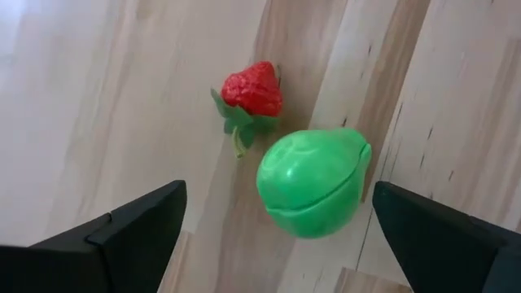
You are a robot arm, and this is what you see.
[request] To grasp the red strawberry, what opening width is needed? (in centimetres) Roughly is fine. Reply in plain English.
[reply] It measures about 3 cm.
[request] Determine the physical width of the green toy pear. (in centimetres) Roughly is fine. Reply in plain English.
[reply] It's about 5 cm across.
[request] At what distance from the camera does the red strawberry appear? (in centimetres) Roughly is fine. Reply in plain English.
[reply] Its depth is about 13 cm.
